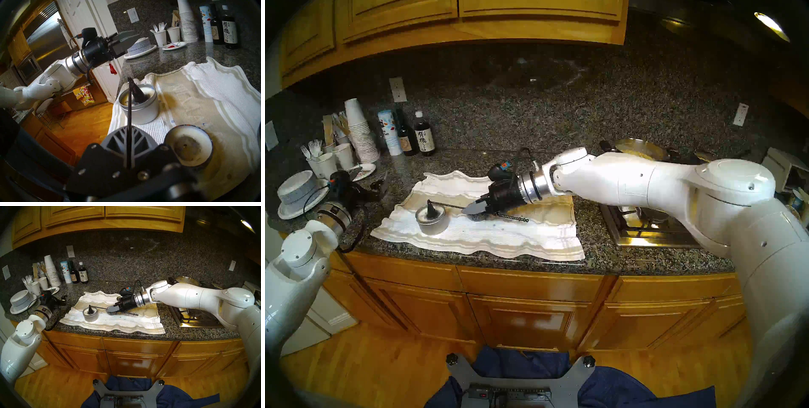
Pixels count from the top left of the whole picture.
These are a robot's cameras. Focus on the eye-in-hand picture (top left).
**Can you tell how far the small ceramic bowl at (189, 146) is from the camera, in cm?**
around 11.6 cm

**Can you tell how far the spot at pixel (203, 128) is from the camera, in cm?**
around 14.4 cm

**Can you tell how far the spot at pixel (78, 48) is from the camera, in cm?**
around 149.2 cm

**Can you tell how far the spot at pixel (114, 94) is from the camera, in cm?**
around 177.2 cm

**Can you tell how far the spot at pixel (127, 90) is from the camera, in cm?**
around 23.5 cm

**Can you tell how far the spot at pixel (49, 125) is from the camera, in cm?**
around 223.7 cm

